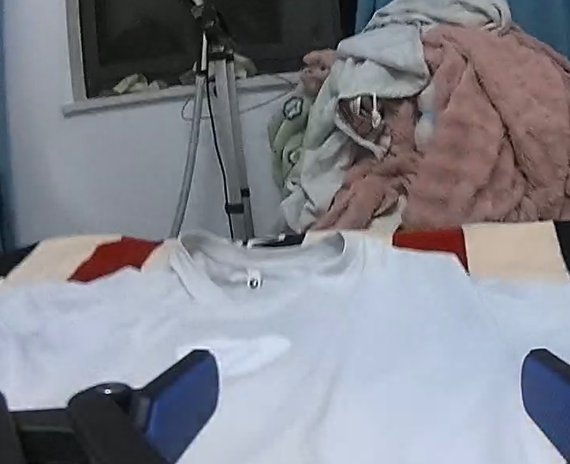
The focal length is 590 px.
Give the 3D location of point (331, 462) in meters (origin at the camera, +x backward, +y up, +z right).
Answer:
(-0.351, -0.146, 0.026)

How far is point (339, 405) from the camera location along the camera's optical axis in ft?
1.337

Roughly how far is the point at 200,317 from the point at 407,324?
0.200 m

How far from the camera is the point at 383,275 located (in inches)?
23.25

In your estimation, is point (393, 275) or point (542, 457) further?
point (393, 275)

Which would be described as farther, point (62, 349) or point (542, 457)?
point (62, 349)

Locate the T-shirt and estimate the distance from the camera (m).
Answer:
[354,362], 0.459 m

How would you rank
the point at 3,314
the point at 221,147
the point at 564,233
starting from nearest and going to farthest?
1. the point at 3,314
2. the point at 564,233
3. the point at 221,147

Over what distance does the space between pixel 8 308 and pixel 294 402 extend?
0.367m

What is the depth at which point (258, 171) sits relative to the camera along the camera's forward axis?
1.758m

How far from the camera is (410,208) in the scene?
1.191m

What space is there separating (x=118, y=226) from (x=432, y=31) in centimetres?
122.6

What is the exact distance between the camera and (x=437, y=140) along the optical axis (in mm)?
1182

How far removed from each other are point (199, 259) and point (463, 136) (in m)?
0.701

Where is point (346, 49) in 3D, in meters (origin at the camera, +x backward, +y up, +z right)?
(-1.378, 0.445, 0.143)

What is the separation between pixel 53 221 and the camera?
6.532ft

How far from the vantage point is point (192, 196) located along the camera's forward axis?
1777 millimetres

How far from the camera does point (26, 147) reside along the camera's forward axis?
1.944m
